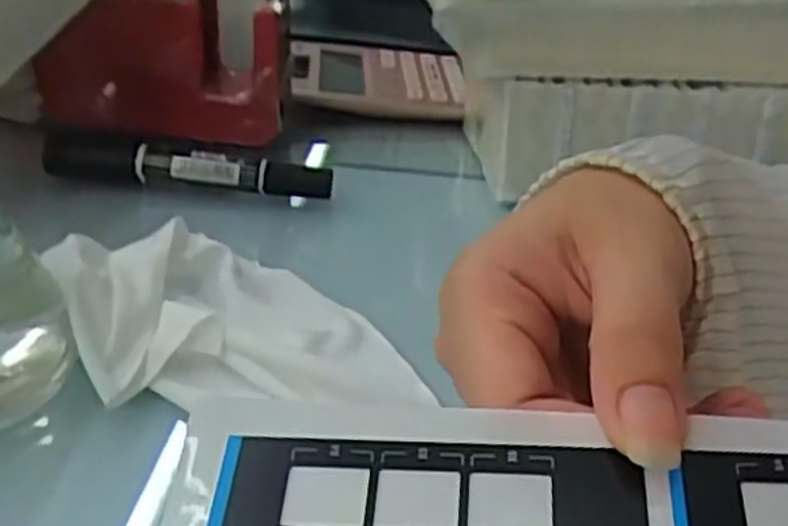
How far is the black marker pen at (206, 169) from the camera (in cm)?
45.9
